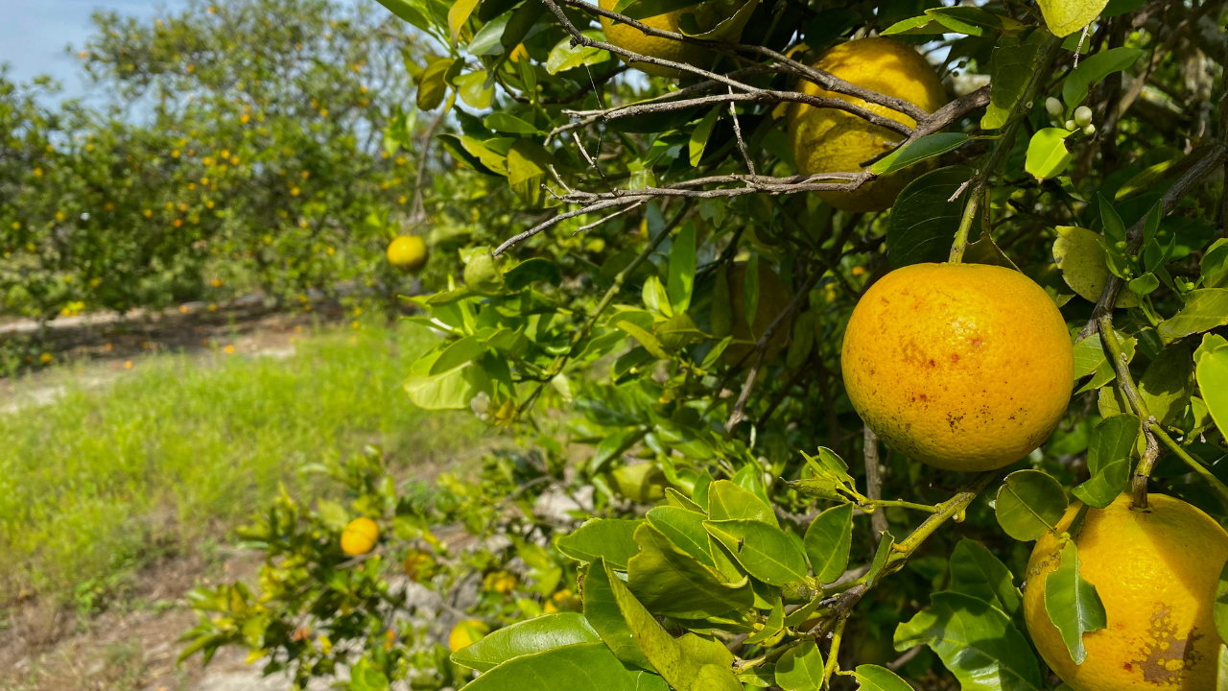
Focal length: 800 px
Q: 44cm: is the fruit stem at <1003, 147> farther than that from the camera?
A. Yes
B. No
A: B
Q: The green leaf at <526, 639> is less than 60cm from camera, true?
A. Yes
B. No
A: A
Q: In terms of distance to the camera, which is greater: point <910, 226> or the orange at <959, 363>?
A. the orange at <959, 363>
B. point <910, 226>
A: B
